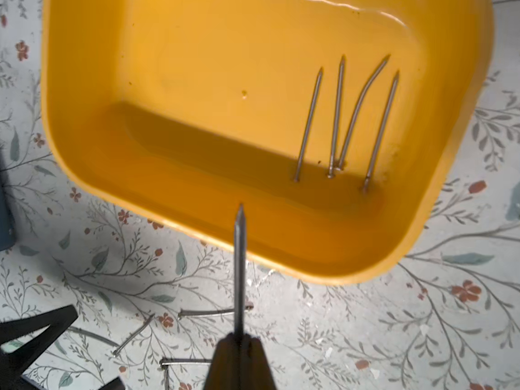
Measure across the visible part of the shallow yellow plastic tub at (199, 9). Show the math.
Physical size ≈ 24.2 cm
Opposite edges: (42, 67), (470, 115)
Size in the image = √((470 − 42)² + (115 − 67)²) = 431 px
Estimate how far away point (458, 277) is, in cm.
20.8
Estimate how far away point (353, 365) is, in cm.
24.6
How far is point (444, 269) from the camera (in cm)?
21.0
